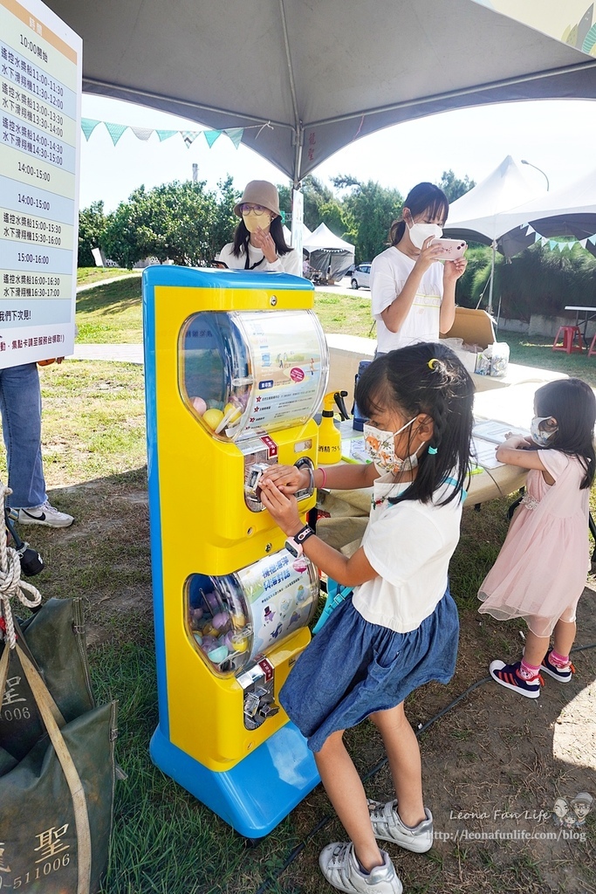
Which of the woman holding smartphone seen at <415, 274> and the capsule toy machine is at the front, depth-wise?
The capsule toy machine.

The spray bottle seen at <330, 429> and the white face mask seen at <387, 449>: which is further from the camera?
The spray bottle.

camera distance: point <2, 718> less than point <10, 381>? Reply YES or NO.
YES.

